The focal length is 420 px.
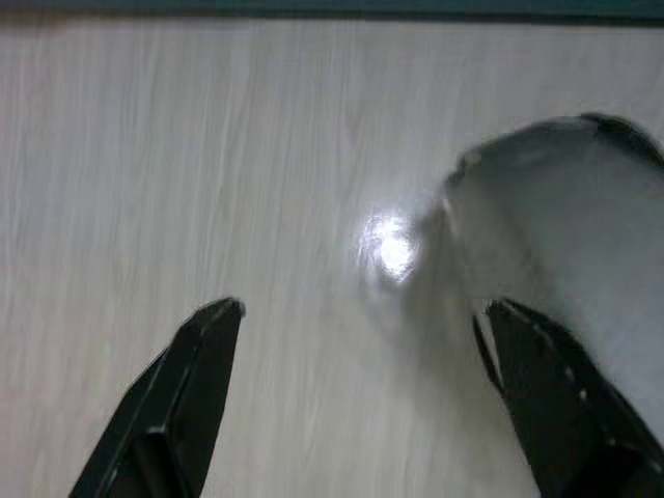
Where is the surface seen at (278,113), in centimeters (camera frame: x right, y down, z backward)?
(-5.9, -14.1, -44.2)

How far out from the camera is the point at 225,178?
1.469 feet

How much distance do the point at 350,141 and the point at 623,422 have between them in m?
0.393

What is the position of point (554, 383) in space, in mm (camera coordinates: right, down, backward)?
(41, 25, -79)

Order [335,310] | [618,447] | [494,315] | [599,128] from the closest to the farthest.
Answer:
[618,447]
[494,315]
[599,128]
[335,310]

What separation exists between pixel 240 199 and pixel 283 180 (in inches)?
2.00

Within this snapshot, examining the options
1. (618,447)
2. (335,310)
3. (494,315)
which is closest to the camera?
(618,447)

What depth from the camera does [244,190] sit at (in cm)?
44.5

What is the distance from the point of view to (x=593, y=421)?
6.7 cm

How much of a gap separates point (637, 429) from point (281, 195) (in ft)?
1.308

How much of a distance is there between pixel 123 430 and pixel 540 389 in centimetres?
7.6

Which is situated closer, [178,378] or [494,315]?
[178,378]

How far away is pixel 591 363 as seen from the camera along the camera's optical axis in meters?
0.075

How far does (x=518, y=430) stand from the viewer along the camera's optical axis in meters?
0.093

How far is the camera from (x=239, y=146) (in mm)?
446

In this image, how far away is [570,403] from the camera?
7.4 centimetres

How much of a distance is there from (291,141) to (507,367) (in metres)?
0.376

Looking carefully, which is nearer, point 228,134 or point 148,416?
point 148,416

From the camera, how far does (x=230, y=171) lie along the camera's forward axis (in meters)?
0.447

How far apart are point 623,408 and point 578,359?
0.011m

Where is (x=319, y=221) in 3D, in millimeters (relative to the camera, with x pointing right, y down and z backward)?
(-17, -27, -437)

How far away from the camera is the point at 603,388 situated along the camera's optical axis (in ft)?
0.230

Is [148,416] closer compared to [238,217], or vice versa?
[148,416]
